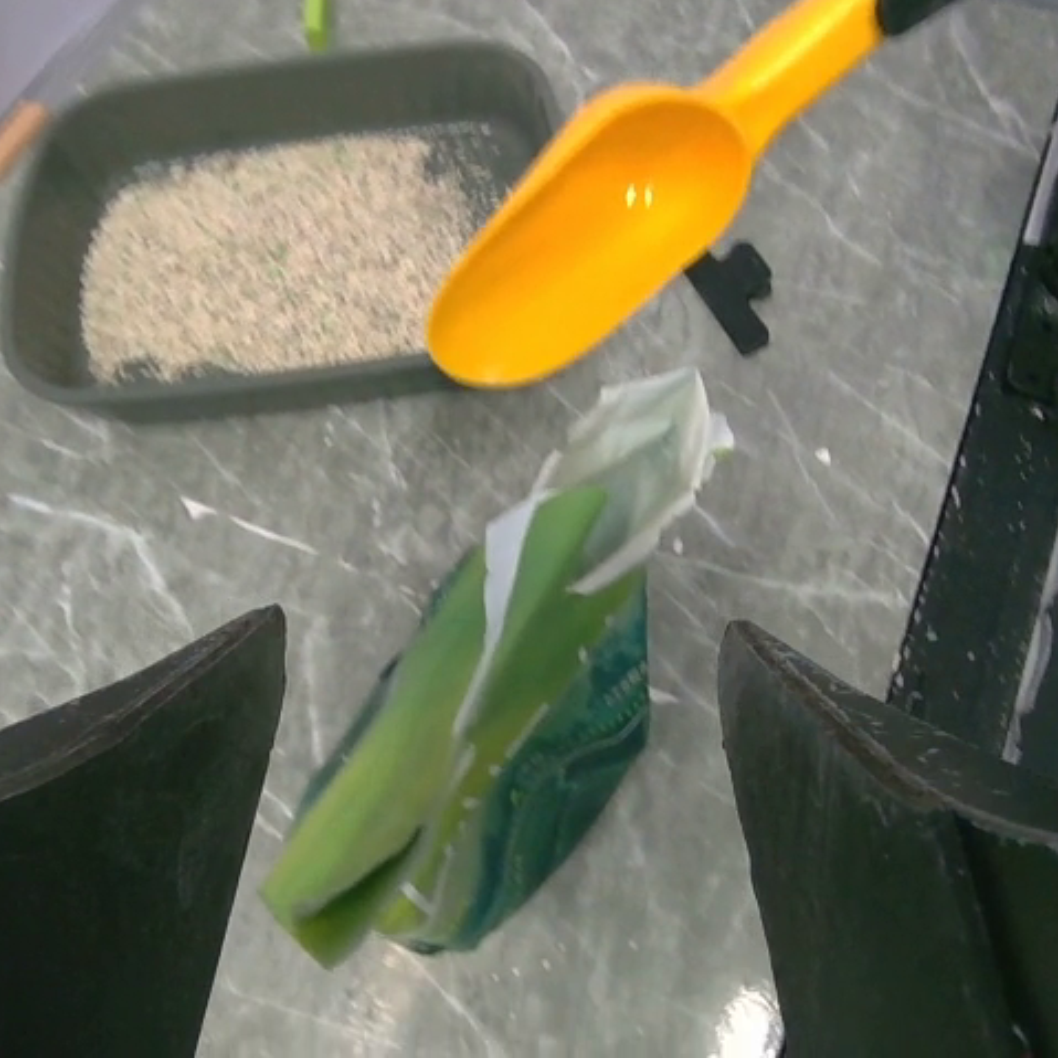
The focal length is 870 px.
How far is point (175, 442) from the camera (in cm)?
55.4
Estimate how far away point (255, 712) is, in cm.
13.5
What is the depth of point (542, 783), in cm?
35.1
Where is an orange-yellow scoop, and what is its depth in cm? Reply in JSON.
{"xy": [639, 184], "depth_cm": 28.0}
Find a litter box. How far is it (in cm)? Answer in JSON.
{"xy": [133, 129], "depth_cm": 60.8}
